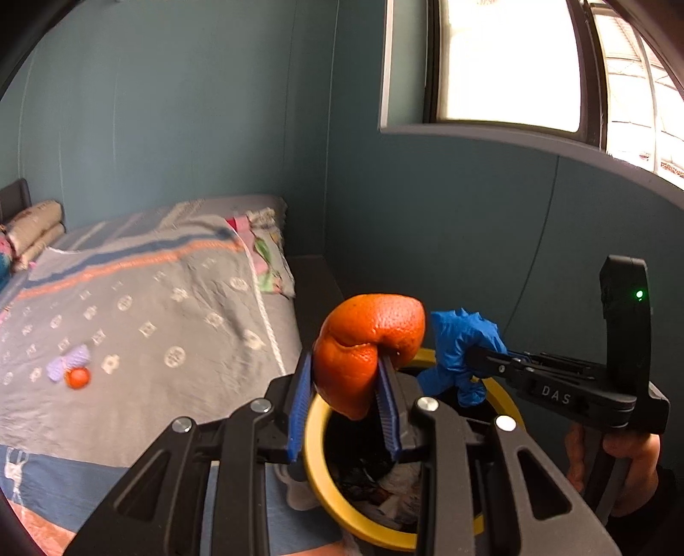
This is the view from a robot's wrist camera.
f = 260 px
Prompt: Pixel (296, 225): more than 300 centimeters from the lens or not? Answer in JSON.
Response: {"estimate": false}

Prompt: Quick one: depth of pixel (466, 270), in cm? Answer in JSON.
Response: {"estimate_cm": 49.9}

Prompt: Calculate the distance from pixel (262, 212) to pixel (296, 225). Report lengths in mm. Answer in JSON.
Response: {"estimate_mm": 816}

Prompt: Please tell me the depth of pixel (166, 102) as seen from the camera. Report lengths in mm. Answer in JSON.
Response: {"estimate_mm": 1031}

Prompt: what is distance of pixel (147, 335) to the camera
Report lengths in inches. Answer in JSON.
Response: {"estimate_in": 16.9}

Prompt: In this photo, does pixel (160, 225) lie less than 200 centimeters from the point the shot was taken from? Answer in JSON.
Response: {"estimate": true}

